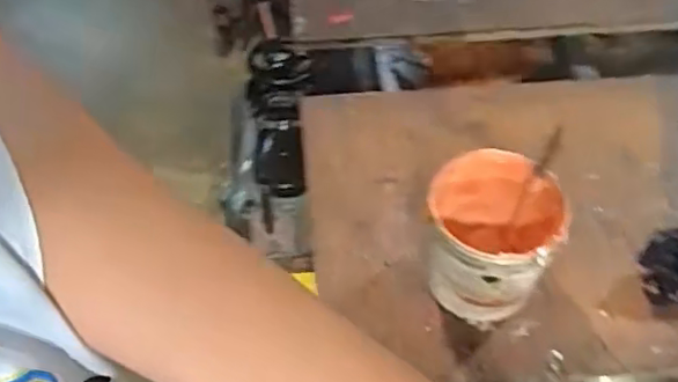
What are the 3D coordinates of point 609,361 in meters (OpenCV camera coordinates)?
(0.253, 0.160, 0.661)

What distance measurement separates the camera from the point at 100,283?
0.276 meters

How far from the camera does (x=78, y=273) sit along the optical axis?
26.9 centimetres

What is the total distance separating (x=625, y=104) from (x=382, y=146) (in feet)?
1.025

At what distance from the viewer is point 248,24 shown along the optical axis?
221.3 cm

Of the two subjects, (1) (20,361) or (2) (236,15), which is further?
(2) (236,15)

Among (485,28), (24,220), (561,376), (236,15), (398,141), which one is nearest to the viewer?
(24,220)

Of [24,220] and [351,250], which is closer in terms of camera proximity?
[24,220]

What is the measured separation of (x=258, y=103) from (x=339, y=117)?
3.360 feet

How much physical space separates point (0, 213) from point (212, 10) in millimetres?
2416

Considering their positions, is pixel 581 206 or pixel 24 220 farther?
pixel 581 206

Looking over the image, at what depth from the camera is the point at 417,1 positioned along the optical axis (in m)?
1.039

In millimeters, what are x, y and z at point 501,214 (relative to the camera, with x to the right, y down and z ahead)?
(169, 25, 731)

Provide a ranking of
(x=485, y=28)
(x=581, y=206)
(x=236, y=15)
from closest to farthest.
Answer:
(x=581, y=206), (x=485, y=28), (x=236, y=15)

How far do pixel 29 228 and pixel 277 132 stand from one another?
1.586 metres

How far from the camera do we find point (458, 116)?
883 mm

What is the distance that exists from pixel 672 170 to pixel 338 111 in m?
0.411

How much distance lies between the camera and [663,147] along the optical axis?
2.801 feet

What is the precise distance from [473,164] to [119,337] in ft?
1.484

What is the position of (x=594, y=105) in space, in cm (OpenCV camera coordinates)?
(31.8, -10.6, 87.4)

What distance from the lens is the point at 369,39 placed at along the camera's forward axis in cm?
101.5

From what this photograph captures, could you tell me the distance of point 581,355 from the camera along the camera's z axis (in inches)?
26.32

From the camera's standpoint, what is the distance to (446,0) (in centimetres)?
104.2
